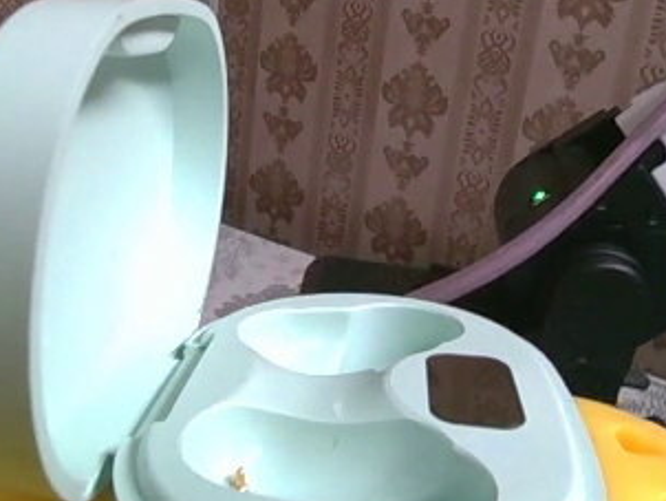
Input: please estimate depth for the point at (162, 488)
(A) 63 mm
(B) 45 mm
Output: (A) 63 mm
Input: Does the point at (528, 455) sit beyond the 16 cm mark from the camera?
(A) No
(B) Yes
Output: (A) No
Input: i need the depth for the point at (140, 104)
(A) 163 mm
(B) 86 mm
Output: (B) 86 mm
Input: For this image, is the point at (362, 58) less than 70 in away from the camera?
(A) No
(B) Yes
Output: (B) Yes
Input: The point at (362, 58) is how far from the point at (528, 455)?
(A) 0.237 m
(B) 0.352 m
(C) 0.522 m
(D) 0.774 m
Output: (D) 0.774 m
